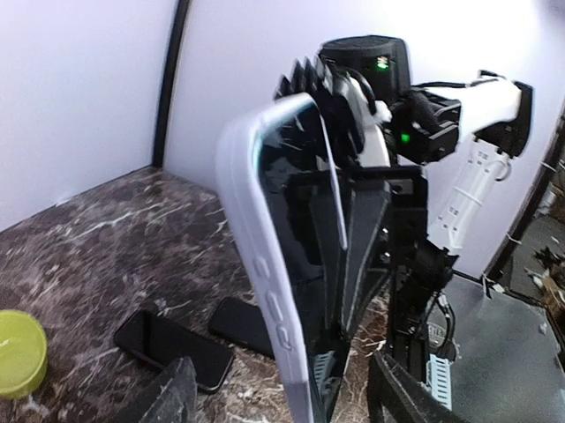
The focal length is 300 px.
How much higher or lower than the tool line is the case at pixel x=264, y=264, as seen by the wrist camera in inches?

up by 1.7 inches

